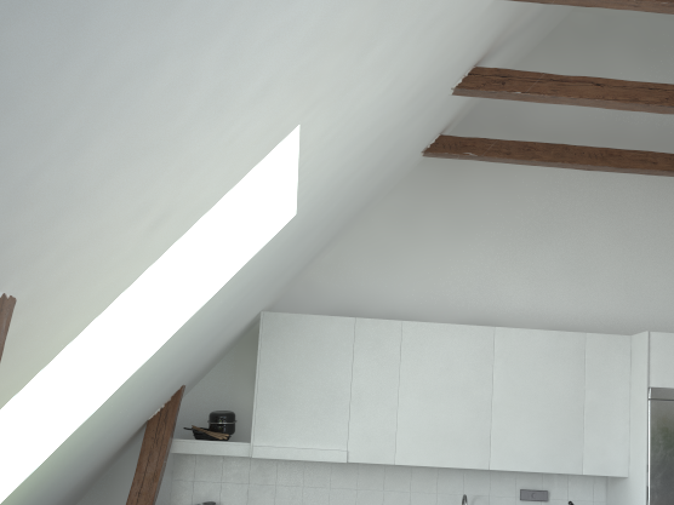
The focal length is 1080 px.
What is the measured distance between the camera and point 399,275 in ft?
24.2

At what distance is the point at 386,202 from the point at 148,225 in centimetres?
458

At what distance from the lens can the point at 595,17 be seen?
7.77m

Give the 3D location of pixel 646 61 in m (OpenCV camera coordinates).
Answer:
(2.26, -1.40, 7.73)

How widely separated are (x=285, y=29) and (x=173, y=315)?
8.06 ft

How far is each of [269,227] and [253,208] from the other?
0.11 meters

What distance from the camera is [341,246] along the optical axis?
291 inches

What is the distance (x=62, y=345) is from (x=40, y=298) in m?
0.61

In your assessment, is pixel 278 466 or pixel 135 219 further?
pixel 278 466

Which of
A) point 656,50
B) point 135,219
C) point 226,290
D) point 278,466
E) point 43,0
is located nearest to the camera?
point 43,0

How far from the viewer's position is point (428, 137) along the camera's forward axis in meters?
6.75

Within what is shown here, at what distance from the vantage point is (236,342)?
714 centimetres

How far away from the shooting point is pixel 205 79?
2375 millimetres

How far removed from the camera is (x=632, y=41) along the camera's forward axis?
775cm

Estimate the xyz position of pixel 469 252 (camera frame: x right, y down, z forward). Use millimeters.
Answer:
(923, 0, 7427)

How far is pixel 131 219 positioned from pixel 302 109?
0.79 metres

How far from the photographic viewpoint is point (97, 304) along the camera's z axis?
3221mm

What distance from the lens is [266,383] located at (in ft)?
22.2

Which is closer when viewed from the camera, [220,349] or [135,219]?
[135,219]

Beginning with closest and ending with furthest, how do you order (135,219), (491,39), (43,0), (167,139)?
(43,0) < (167,139) < (135,219) < (491,39)

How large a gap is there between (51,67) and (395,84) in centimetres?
271

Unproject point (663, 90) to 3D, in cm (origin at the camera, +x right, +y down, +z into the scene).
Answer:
(180, -90, 582)

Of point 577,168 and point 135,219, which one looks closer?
point 135,219
